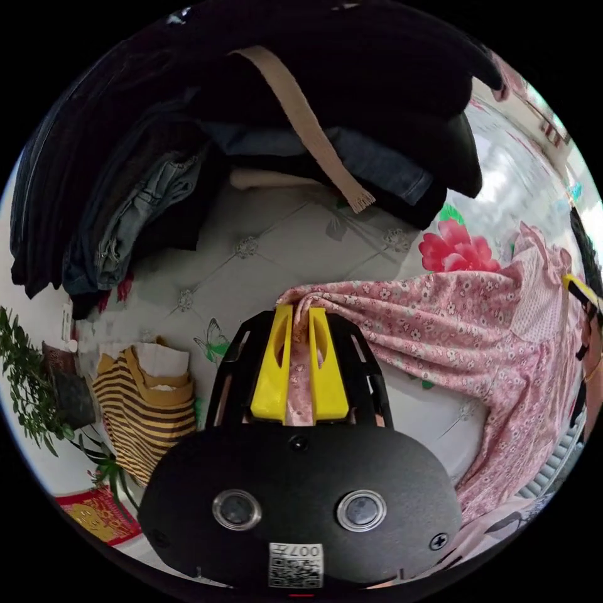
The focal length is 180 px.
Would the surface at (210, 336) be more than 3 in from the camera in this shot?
yes

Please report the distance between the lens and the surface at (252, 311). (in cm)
About 19.3 cm.

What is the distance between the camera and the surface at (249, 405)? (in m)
It's about 0.061 m away.

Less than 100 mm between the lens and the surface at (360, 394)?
yes

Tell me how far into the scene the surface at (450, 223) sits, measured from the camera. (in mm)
It's about 166 mm away.

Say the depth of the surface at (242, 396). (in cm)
The camera is 6.4 cm from the surface at (242, 396).

